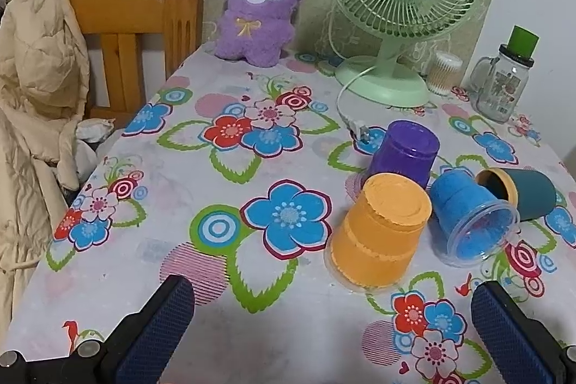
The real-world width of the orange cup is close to fifty-seven millimetres.
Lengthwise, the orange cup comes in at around ninety-three millimetres.
